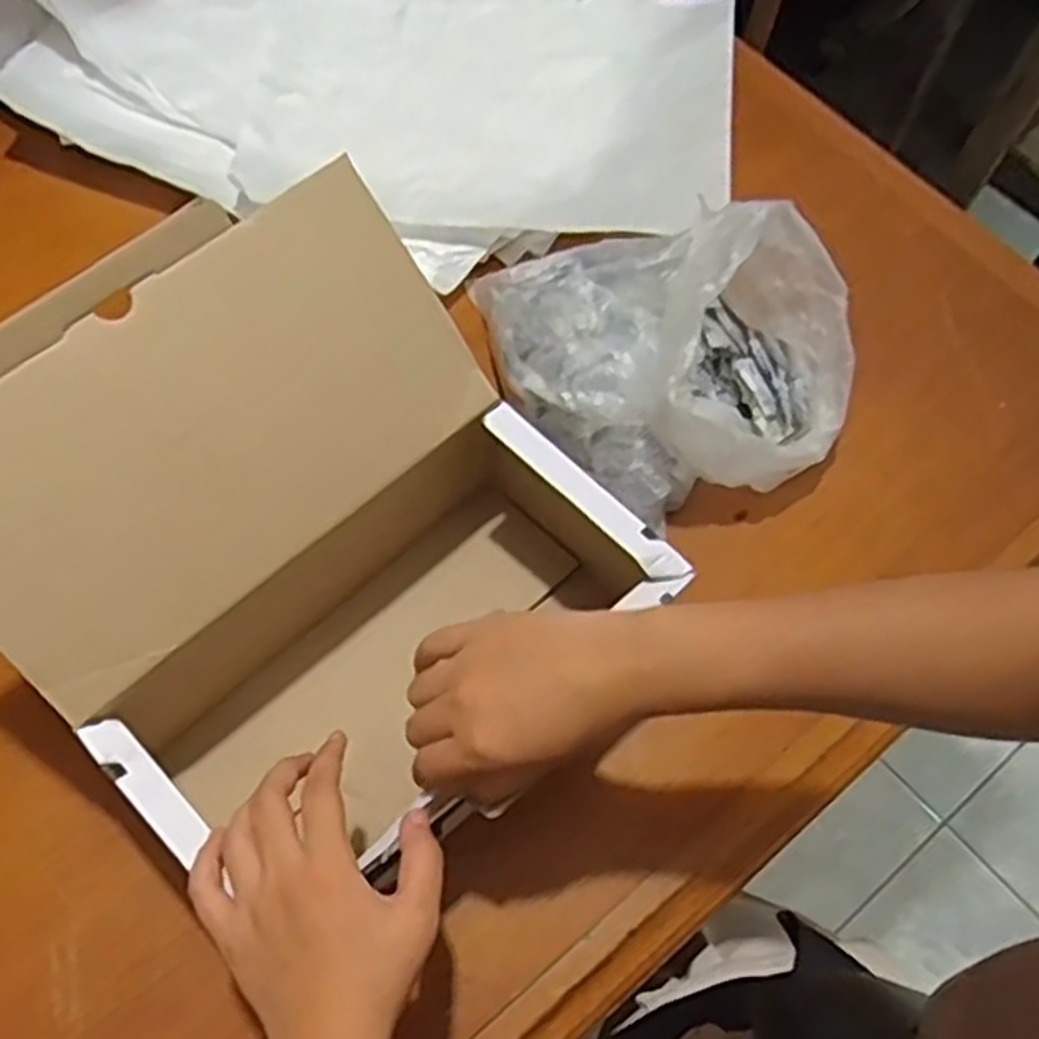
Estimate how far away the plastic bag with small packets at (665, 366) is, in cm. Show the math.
Edge pixels: (505, 396), (847, 286)
Real span ≈ 22.4 cm
Span in pixels = sqrt((847 - 505)^2 + (396 - 286)^2) = 359 px
Focal length ≈ 950 px
Distance = focal length * real span / span in pixels = 950 * 22.4 / 359 = 59.3 cm
